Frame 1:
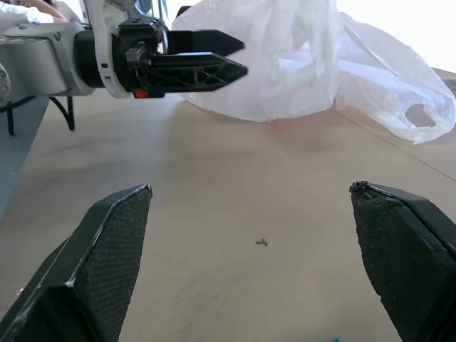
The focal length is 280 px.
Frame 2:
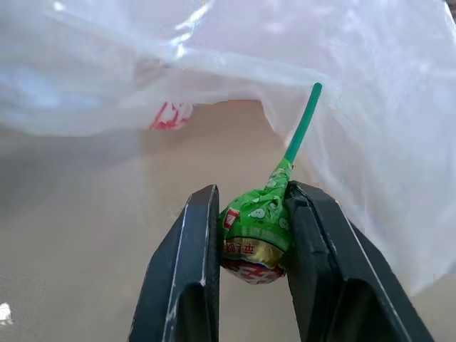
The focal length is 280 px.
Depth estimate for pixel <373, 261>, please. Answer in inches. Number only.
2.4
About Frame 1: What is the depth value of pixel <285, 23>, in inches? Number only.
11.6
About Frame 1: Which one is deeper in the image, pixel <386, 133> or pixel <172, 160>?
pixel <386, 133>
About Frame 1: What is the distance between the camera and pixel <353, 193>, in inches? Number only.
3.9
